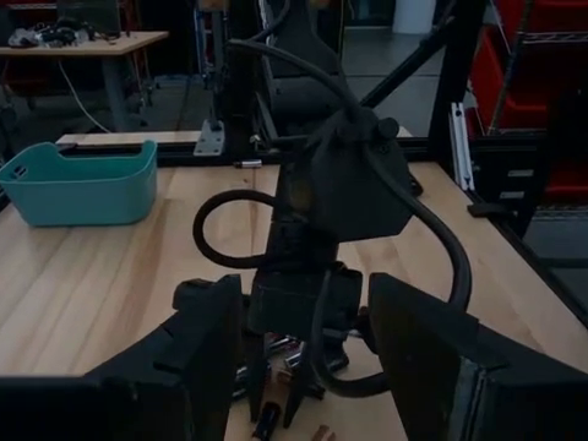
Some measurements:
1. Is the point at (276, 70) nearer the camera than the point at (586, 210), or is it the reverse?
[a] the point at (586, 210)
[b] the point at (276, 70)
[b]
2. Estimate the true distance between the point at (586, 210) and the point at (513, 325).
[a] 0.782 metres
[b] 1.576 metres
[b]
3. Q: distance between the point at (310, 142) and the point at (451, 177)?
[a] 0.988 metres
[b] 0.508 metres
[b]
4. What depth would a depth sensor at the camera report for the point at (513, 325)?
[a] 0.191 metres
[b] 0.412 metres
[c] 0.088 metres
[b]
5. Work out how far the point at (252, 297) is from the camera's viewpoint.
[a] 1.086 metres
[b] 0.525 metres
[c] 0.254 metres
[c]
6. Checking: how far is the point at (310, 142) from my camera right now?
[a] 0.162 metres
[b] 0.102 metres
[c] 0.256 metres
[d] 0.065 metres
[c]
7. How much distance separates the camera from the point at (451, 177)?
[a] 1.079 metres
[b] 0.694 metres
[b]
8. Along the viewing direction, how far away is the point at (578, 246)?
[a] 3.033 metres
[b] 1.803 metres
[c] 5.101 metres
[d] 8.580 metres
[b]
